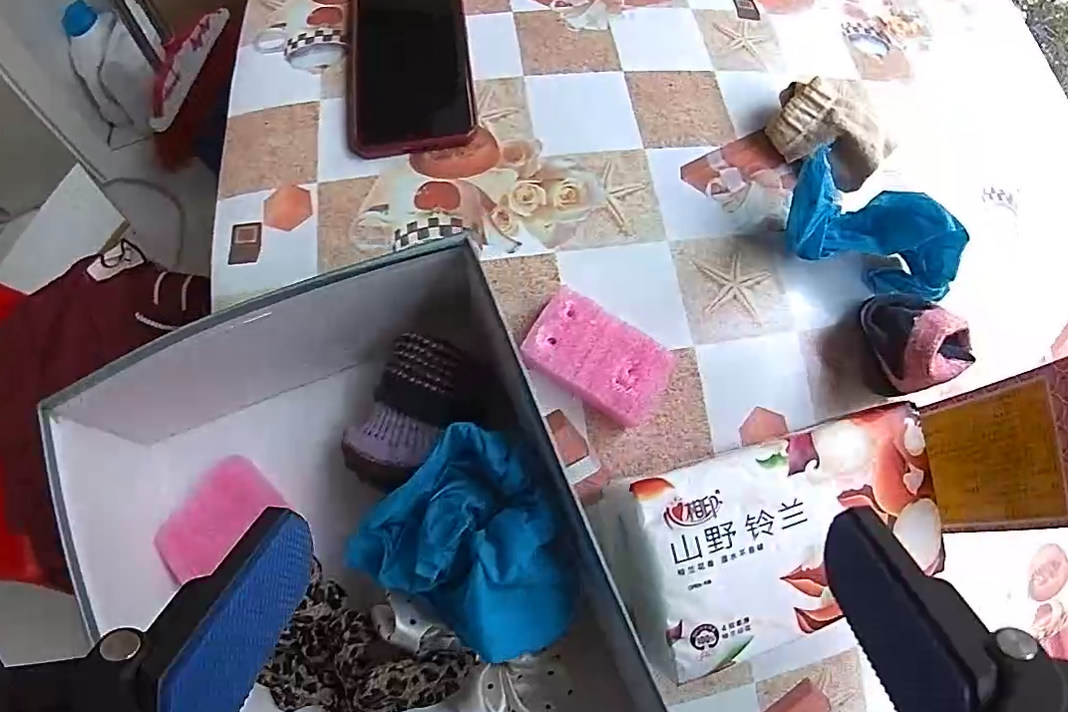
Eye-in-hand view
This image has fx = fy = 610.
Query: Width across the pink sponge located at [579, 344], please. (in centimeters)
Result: 4.3 cm
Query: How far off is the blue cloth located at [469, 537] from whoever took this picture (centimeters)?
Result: 21.2 cm
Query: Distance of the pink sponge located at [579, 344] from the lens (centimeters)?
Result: 29.8 cm
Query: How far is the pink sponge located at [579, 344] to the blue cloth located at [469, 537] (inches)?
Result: 4.6 in
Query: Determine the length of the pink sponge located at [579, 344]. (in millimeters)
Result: 71 mm
